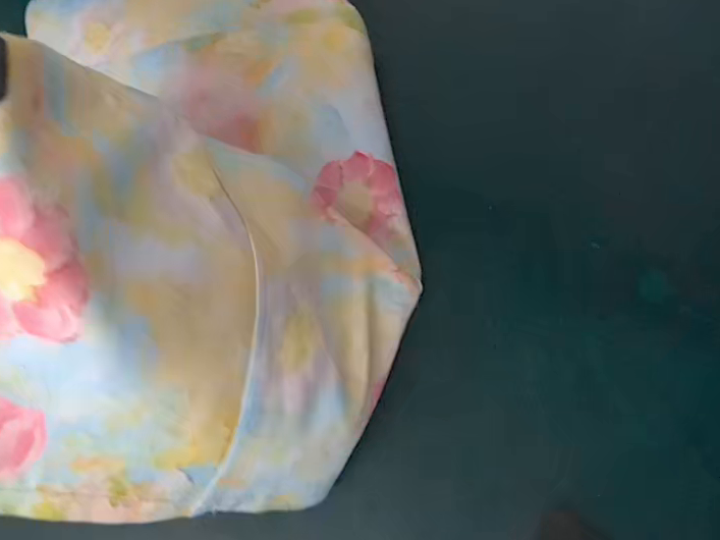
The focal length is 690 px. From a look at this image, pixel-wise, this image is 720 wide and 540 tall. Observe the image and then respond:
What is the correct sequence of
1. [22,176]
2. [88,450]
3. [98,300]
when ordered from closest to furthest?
[22,176] → [98,300] → [88,450]

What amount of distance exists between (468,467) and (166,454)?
14.4 centimetres

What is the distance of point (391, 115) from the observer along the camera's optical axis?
0.381m

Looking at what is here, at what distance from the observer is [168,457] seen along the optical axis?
0.243 m

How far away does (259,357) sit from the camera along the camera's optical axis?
0.852 feet

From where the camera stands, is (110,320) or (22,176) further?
(110,320)

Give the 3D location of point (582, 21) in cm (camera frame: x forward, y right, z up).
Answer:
(37.3, 10.7, 11.9)

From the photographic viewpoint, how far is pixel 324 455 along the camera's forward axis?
0.313 metres

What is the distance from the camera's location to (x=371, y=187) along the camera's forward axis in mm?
357

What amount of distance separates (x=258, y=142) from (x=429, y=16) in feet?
0.383

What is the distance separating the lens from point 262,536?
34.1cm

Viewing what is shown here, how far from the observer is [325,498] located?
33.9cm

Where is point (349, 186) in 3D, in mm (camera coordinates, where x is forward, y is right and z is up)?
(358, -7, 40)

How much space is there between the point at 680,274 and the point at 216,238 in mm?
202

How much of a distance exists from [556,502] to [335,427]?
3.57 inches

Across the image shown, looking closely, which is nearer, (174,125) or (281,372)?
(174,125)

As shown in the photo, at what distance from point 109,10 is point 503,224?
275 millimetres

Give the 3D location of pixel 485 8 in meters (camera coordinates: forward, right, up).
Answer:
(0.386, 0.065, 0.134)

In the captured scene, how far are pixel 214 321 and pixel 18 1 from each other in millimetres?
379

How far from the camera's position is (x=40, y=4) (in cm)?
42.9

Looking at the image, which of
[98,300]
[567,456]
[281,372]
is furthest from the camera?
[567,456]

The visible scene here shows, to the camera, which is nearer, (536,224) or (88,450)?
(88,450)

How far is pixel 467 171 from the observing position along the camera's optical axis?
1.196 feet
